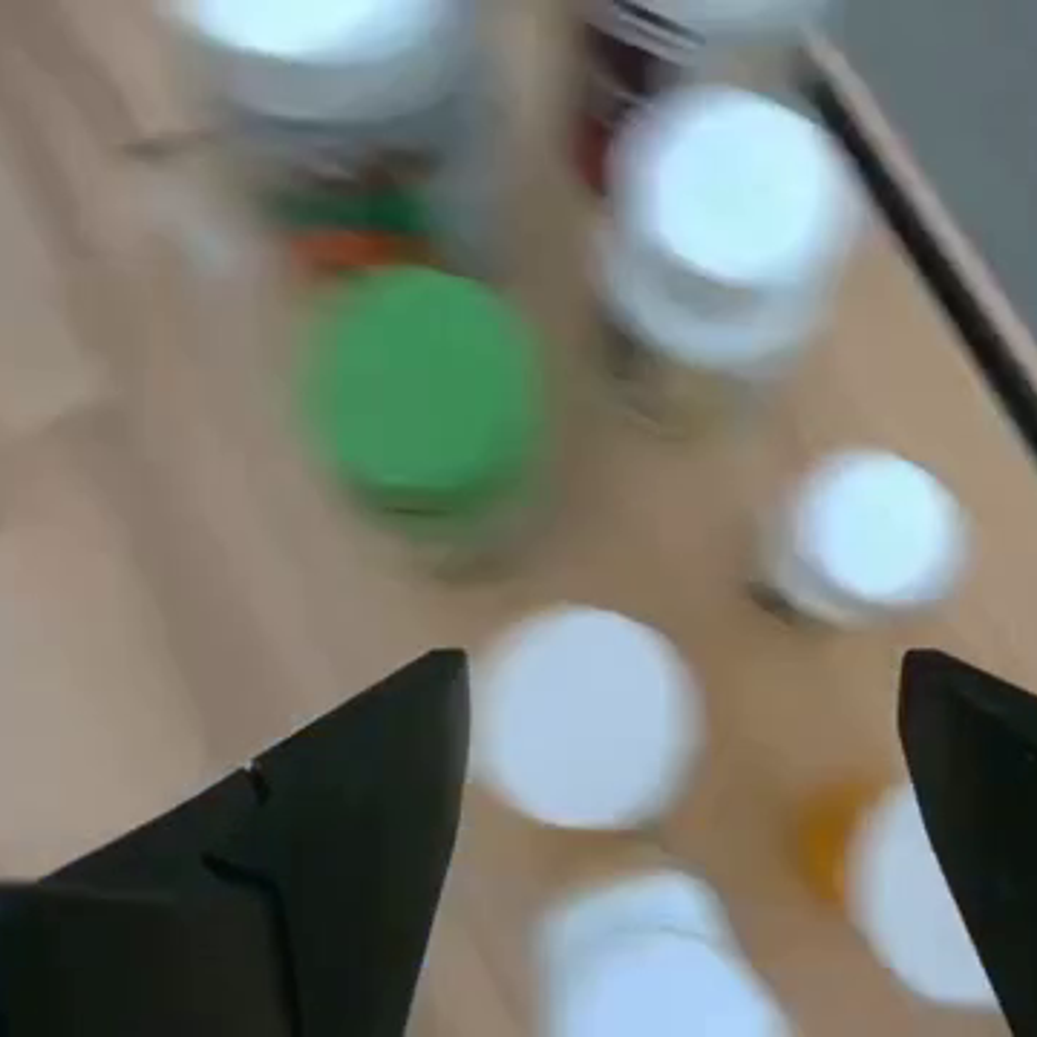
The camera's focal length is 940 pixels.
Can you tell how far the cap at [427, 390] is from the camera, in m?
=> 0.172
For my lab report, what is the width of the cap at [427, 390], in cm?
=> 4.4
